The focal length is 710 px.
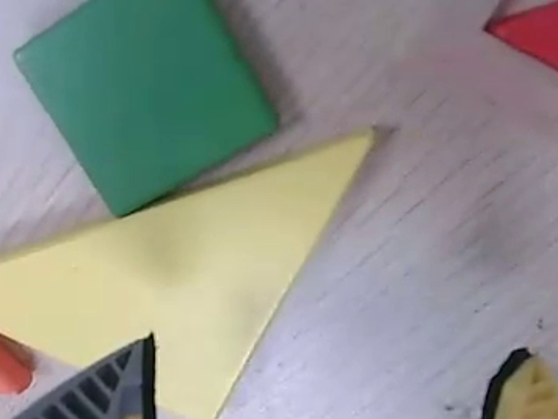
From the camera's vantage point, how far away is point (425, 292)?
0.14 metres

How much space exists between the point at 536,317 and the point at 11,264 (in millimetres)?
103

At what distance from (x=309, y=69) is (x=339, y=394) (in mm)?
67

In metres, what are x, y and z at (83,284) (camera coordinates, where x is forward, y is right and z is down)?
(0.138, -0.039, 0.015)

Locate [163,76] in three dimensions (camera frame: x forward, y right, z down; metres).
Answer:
(0.123, -0.020, -0.023)

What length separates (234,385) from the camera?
0.482ft

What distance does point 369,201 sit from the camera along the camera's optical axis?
0.450 feet

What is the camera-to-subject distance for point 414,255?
5.52 inches

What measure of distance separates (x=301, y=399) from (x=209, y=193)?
0.05 metres

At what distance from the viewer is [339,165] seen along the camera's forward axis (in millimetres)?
129

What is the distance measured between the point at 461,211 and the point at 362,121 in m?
0.03

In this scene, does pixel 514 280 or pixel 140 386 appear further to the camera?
pixel 514 280

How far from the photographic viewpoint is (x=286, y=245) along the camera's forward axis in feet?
0.44

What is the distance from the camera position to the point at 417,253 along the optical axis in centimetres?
14.0

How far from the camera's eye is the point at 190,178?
130 millimetres

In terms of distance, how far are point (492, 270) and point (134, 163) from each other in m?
0.07

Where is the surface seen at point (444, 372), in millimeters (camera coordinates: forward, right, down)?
(147, 33, 33)

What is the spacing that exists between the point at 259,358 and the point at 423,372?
0.109 ft

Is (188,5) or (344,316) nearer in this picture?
(188,5)

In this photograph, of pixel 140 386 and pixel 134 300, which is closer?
pixel 140 386

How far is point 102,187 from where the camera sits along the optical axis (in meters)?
0.13
